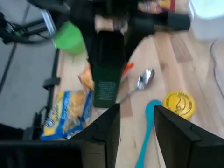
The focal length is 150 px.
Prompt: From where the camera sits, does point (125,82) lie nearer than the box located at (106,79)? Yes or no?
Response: no

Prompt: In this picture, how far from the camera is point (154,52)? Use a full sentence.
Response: The z-distance from the camera to point (154,52) is 41.3 centimeters.

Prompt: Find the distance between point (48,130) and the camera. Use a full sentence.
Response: Point (48,130) has a depth from the camera of 36.9 centimeters.

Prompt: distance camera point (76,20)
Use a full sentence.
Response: Along the camera's viewing axis, point (76,20) is 15.7 centimeters out.

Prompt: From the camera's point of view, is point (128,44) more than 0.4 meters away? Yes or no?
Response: no

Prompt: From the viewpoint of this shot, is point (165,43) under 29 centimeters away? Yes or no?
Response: no

